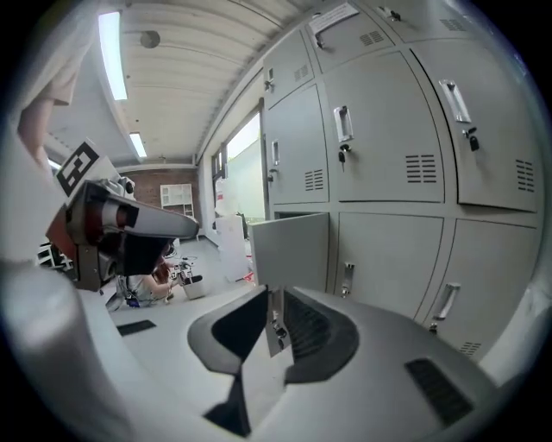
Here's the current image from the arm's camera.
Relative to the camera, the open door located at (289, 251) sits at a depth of 29 centimetres.
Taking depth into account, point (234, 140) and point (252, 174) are 119 centimetres apart.
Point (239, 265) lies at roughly 169 centimetres from the camera.
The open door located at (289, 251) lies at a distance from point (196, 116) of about 324 centimetres.
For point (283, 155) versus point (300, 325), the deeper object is point (283, 155).
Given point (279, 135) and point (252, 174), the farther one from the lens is point (252, 174).
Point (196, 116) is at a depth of 196 centimetres.
